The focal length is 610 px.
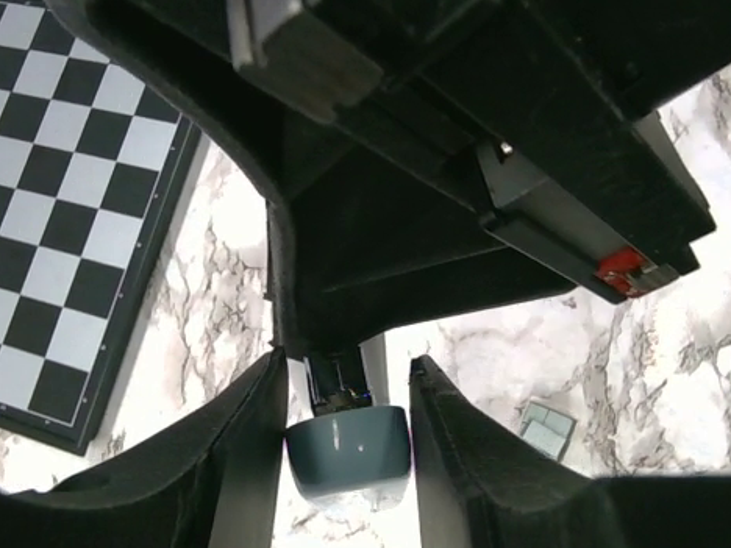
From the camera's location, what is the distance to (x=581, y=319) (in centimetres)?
36.7

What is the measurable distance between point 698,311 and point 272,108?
351mm

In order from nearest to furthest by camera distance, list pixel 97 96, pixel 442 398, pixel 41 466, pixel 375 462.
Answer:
1. pixel 442 398
2. pixel 375 462
3. pixel 41 466
4. pixel 97 96

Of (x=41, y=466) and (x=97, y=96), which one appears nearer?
(x=41, y=466)

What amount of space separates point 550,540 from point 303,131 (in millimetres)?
60

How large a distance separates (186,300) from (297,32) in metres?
0.399

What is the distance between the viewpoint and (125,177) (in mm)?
427

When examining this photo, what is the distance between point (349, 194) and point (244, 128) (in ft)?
0.121

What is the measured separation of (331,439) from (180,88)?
9.0 cm

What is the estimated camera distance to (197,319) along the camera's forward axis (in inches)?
16.30

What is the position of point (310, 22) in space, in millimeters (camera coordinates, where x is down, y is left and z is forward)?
(-16, 3, 39)

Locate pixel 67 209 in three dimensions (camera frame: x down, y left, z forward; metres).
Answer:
(-0.045, 0.208, 0.429)

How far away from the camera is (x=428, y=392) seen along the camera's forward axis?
11.3 cm

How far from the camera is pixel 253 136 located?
0.076m

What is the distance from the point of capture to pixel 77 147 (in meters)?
0.440

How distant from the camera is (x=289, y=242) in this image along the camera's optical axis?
108 millimetres

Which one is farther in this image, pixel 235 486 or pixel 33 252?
pixel 33 252

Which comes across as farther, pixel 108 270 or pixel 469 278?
pixel 108 270

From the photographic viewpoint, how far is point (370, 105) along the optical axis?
6.8cm

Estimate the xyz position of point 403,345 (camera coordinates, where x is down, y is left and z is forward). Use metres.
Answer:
(0.045, -0.024, 0.384)

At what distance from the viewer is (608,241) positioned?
0.092 meters

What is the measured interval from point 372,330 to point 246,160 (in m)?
0.077

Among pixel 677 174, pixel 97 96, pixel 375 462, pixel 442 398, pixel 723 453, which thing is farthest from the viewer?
pixel 97 96
